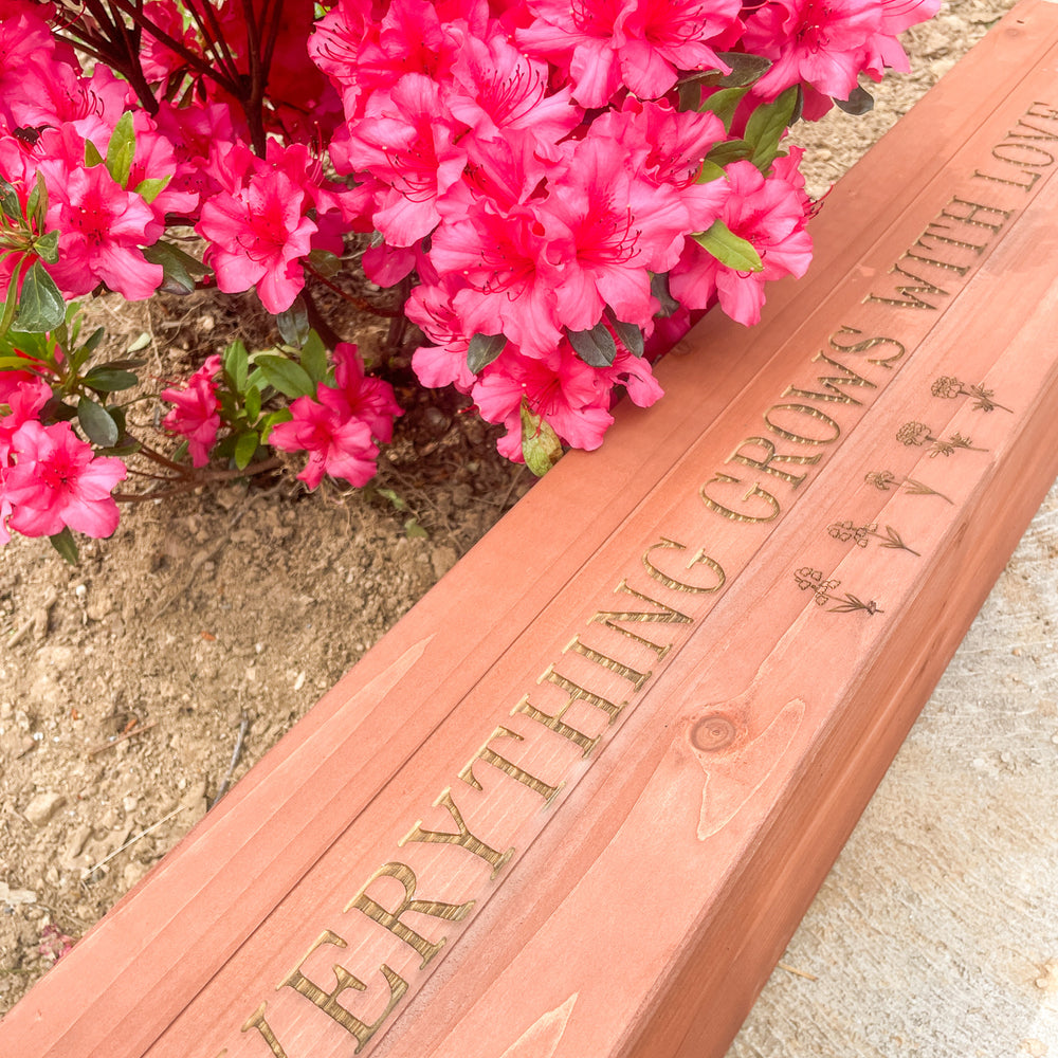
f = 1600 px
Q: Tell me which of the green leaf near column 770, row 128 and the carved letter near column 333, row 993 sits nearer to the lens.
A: the carved letter
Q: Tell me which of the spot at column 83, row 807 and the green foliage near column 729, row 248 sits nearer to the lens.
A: the green foliage near column 729, row 248
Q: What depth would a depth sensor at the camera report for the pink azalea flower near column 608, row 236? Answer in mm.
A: around 621 mm
